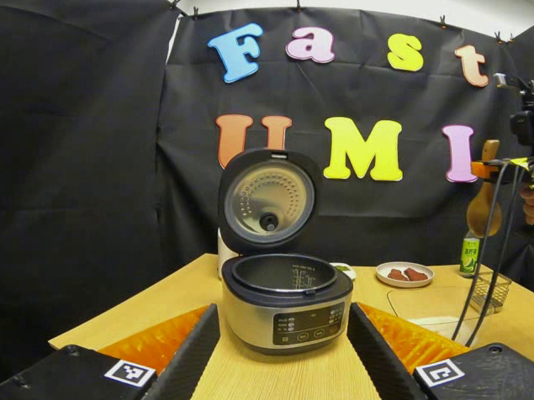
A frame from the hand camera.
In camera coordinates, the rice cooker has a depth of three hundred sixty-three millimetres.
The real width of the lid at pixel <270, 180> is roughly two hundred six millimetres.
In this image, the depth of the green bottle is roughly seven hundred fifty-five millimetres.
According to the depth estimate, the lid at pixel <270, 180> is five hundred forty-two millimetres from the camera.
